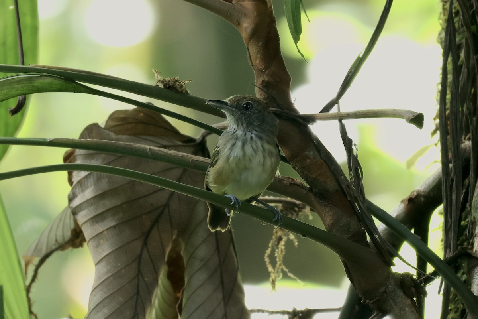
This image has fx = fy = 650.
From where the picture was taken, the small bird located at (243,157) is about 41.6 centimeters away.
The range from the camera to the spot at (220,187) is 42.7 centimeters.
Measured from the camera, the farther of the spot at (135,207) and the spot at (248,237) is the spot at (248,237).
The small bird located at (243,157) and the spot at (403,189) sit about 19.8 centimeters from each other.
In this image, the depth of the spot at (403,189) is roughly 55.5 centimeters.
Between the spot at (248,237) and the spot at (135,207), the distance is 21.5 centimeters.
